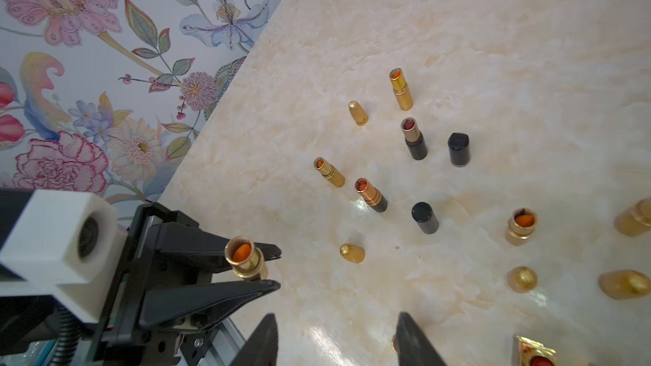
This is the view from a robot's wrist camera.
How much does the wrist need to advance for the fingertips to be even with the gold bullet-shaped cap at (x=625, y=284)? Around 6.9 centimetres to go.
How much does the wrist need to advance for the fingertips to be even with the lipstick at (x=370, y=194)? Around 17.8 centimetres to go.
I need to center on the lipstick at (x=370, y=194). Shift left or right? The lipstick at (x=370, y=194)? right.
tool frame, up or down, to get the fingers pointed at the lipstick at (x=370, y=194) For pointing at the lipstick at (x=370, y=194), the required vertical shift in the gripper's own frame is down.
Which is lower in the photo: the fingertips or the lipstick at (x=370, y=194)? In the photo, the fingertips appear lower than the lipstick at (x=370, y=194).
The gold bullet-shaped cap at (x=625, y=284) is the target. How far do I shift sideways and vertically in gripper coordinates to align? You'd move 20.3 centimetres to the right and 4.9 centimetres down.
